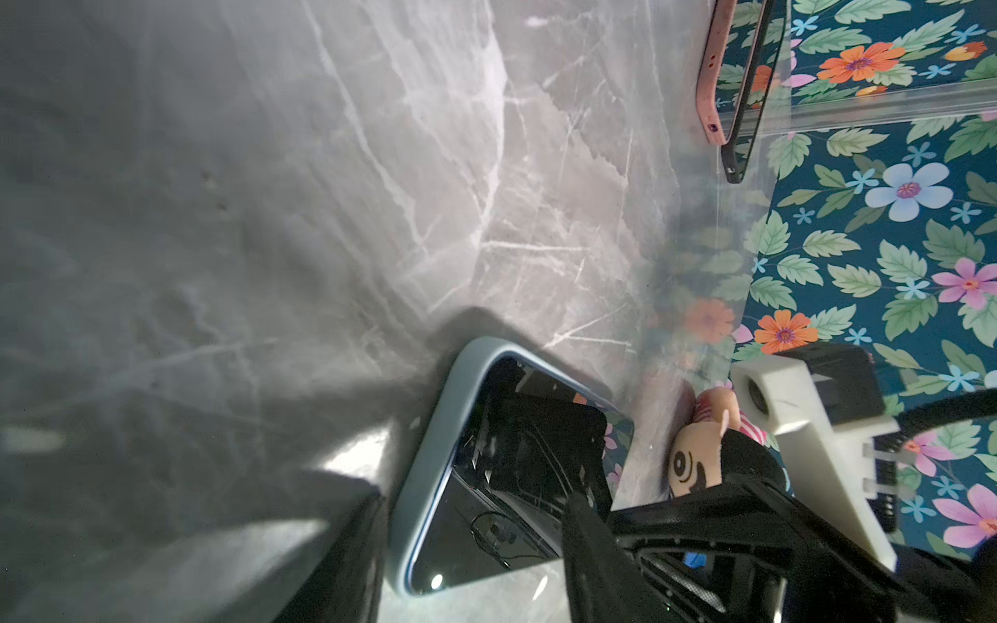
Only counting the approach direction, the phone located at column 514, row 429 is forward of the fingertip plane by 22 millimetres.
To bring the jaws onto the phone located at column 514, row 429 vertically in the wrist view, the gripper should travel 8 millimetres up.
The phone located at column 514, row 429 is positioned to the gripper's right.
